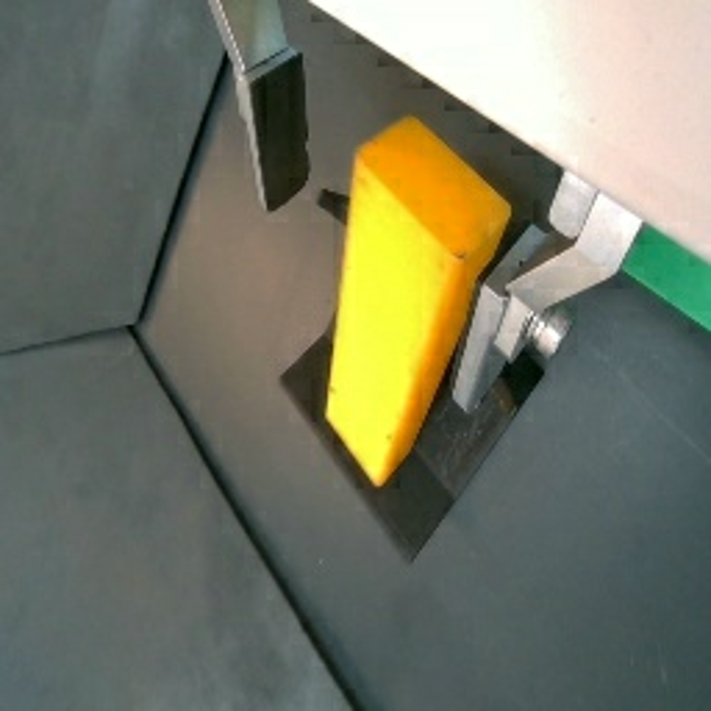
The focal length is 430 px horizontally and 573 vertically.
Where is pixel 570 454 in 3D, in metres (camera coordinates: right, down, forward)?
(0.120, 0.040, 0.232)

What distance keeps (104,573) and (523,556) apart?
31.6 cm

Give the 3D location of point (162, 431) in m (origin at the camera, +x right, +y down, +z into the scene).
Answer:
(-0.166, 0.051, 0.388)

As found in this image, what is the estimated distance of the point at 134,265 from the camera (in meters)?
0.39

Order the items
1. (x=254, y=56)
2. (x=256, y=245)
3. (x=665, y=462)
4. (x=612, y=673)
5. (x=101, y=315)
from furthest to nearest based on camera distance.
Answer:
(x=101, y=315)
(x=256, y=245)
(x=612, y=673)
(x=665, y=462)
(x=254, y=56)

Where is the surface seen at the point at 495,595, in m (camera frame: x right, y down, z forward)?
(0.089, 0.109, 0.260)

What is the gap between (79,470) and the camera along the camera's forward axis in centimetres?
37.6

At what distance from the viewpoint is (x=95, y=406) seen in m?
0.40

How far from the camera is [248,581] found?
1.123 feet

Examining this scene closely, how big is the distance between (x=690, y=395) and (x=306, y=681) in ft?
0.91

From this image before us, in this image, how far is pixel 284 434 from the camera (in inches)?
13.26

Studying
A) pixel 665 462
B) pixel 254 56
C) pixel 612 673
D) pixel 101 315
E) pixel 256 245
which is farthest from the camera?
pixel 101 315

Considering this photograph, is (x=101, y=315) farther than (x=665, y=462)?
Yes

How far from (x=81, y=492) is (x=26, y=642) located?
0.289 ft

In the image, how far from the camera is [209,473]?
1.232ft

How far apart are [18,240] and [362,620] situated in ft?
1.24

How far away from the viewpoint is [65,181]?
358 mm

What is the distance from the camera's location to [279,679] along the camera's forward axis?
0.32m

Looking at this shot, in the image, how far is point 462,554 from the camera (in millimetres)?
269

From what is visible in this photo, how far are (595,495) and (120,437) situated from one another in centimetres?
37.1

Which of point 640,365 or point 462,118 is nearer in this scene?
point 640,365

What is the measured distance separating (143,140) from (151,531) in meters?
0.24

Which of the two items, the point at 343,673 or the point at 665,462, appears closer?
the point at 665,462
